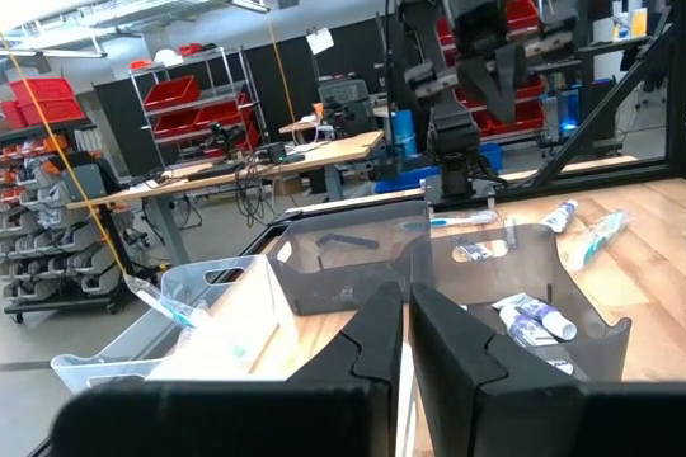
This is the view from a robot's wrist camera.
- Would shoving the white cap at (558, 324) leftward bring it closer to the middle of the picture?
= yes
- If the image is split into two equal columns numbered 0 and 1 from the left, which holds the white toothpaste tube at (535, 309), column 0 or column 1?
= column 1
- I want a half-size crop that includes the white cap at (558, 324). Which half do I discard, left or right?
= left
